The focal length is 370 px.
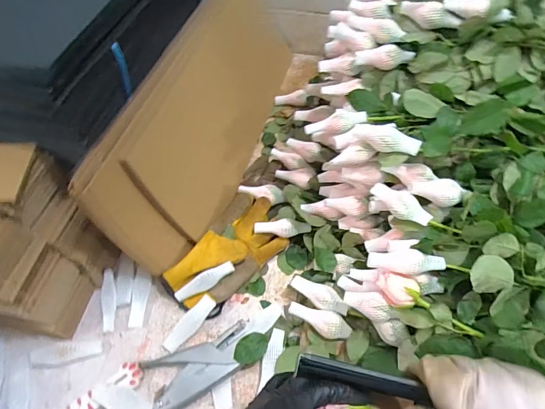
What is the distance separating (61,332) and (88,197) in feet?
0.80

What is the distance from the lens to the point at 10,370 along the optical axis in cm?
51.4

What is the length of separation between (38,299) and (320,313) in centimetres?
36.7

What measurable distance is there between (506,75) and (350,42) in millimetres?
218

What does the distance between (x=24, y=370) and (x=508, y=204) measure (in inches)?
26.79

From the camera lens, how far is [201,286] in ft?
1.78

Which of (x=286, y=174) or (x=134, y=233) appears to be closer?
(x=134, y=233)

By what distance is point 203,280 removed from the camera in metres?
0.54

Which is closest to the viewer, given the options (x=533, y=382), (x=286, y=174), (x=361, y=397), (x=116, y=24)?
(x=533, y=382)

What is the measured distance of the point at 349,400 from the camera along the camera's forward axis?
32.0cm

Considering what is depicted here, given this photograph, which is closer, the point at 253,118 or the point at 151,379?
the point at 151,379

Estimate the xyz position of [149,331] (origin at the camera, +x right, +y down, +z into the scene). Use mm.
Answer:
(-181, 186, 537)

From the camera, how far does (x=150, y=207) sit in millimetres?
500

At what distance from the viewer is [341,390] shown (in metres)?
0.32

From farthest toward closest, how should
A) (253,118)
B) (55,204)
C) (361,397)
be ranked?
(253,118) → (55,204) → (361,397)

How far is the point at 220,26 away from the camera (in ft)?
2.14

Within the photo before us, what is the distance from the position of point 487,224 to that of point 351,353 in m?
0.22

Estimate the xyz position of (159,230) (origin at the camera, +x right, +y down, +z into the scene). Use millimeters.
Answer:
(-160, 36, 521)

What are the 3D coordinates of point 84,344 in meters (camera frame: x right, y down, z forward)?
(-0.271, 0.202, 0.528)

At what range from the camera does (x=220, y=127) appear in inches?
25.54

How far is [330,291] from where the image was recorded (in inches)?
19.44

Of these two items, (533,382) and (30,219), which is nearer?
(533,382)

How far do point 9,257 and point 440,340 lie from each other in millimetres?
504
